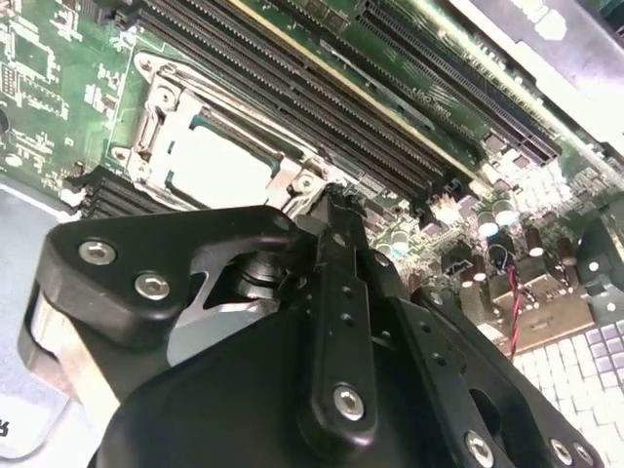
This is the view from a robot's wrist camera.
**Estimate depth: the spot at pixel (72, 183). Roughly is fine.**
about 191 mm

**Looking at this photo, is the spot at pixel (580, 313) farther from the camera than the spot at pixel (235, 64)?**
yes

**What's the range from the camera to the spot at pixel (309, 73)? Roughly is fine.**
about 142 mm

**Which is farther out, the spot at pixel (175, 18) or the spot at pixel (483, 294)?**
the spot at pixel (483, 294)

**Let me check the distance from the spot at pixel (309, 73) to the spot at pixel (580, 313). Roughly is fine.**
about 155 mm

